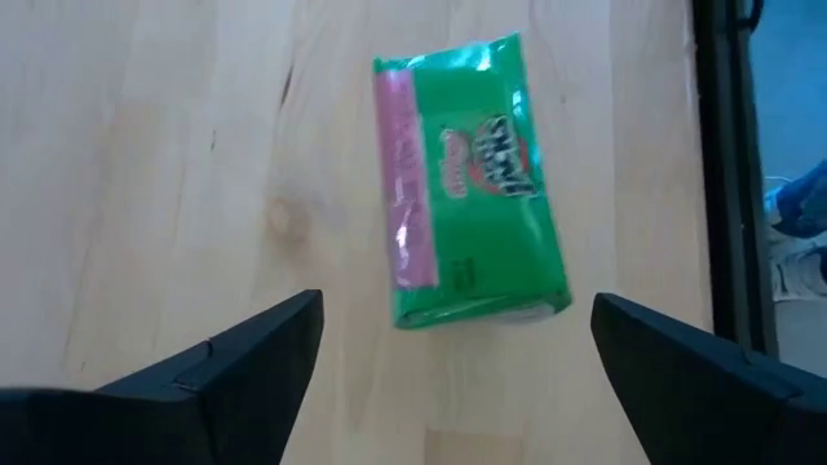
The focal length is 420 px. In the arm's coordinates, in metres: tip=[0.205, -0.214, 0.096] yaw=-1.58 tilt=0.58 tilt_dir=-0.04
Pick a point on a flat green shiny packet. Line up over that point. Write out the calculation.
Flat green shiny packet: pixel (471, 180)
Going straight down, the gripper lands at: (455, 309)
Error right in the picture ≈ 0.003 m
Error up in the picture ≈ 0.028 m
Picture right, in the arm's axes = (cos(yaw), sin(yaw)) = (cos(-1.58), sin(-1.58)) = (-0.009, -1.000)
Picture up, in the arm's axes = (-sin(yaw), cos(yaw)) = (1.000, -0.009)
Move = error right · picture right + error up · picture up = 0.003 · (-0.009, -1.000) + 0.028 · (1.000, -0.009) = (0.028, -0.003) m
Target = tip + move = (0.205, -0.214) + (0.028, -0.003) = (0.233, -0.217) m
Length of the move = √(0.028² + (-0.003)²) = 0.028 m
Lined up to begin with (within 0.02 m)? 0.028 ≥ 0.02, so no
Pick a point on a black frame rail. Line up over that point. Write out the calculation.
Black frame rail: pixel (724, 168)
Going straight down, the gripper lands at: (455, 309)
Error right in the picture ≈ 0.158 m
Error up in the picture ≈ 0.080 m
Picture right, in the arm's axes = (cos(yaw), sin(yaw)) = (cos(-1.58), sin(-1.58)) = (-0.009, -1.000)
Picture up, in the arm's axes = (-sin(yaw), cos(yaw)) = (1.000, -0.009)
Move = error right · picture right + error up · picture up = 0.158 · (-0.009, -1.000) + 0.080 · (1.000, -0.009) = (0.079, -0.159) m
Target = tip + move = (0.205, -0.214) + (0.079, -0.159) = (0.284, -0.373) m
Length of the move = √(0.079² + (-0.159)²) = 0.178 m
Lined up to begin with (within 0.02 m)? 0.178 ≥ 0.02, so no
